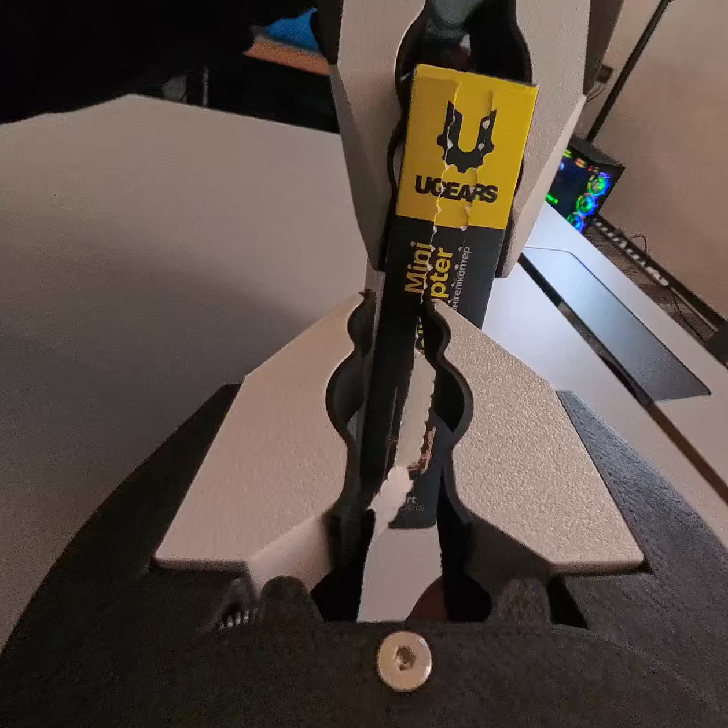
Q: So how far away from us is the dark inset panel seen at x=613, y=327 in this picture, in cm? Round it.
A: In this image, the depth of the dark inset panel seen at x=613, y=327 is roughly 48 cm.
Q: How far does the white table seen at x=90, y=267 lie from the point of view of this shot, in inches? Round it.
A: The white table seen at x=90, y=267 appears at a camera distance of 14 in.
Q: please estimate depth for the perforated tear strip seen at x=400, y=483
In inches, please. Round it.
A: The camera is separated from the perforated tear strip seen at x=400, y=483 by 7 in.
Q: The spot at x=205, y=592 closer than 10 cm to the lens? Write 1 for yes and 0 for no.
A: 1
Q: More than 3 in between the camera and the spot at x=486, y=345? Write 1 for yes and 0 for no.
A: 1
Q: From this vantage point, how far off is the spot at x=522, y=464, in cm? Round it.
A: The spot at x=522, y=464 lies at roughly 8 cm from the camera.
